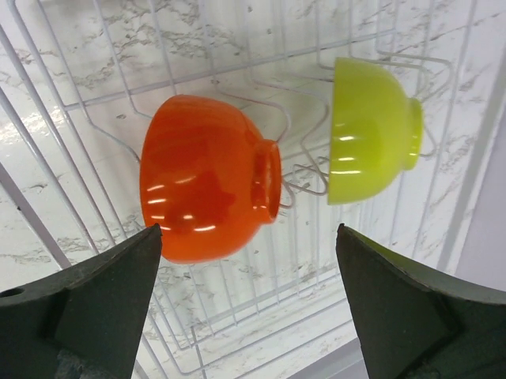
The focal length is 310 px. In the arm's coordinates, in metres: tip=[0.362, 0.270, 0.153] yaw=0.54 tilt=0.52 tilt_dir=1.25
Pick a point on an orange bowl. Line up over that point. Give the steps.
Orange bowl: at (211, 171)
Going straight down, the gripper lands at: (227, 204)
Offset right in the image ≈ -0.005 m
Offset up in the image ≈ 0.018 m
Image right, in the arm's axes = (cos(yaw), sin(yaw)) = (cos(0.54), sin(0.54)) = (0.858, 0.514)
Image up, in the arm's axes = (-sin(yaw), cos(yaw)) = (-0.514, 0.858)
Move = offset right × image right + offset up × image up = -0.005 × (0.858, 0.514) + 0.018 × (-0.514, 0.858) = (-0.014, 0.013) m
Target = tip + move = (0.362, 0.270) + (-0.014, 0.013) = (0.348, 0.283) m
Length of the move = √((-0.014)² + 0.013²) = 0.019 m
Already lined up (within 0.02 m)? 0.019 < 0.02, so yes
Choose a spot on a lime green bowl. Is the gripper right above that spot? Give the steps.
Lime green bowl: at (376, 121)
Going straight down, the gripper lands at: (227, 204)
Offset right in the image ≈ 0.107 m
Offset up in the image ≈ 0.030 m
Image right, in the arm's axes = (cos(yaw), sin(yaw)) = (cos(0.54), sin(0.54)) = (0.858, 0.514)
Image up, in the arm's axes = (-sin(yaw), cos(yaw)) = (-0.514, 0.858)
Move = offset right × image right + offset up × image up = 0.107 × (0.858, 0.514) + 0.030 × (-0.514, 0.858) = (0.076, 0.081) m
Target = tip + move = (0.362, 0.270) + (0.076, 0.081) = (0.438, 0.351) m
Length of the move = √(0.076² + 0.081²) = 0.111 m
Lined up (within 0.02 m)? 0.111 ≥ 0.02, so no
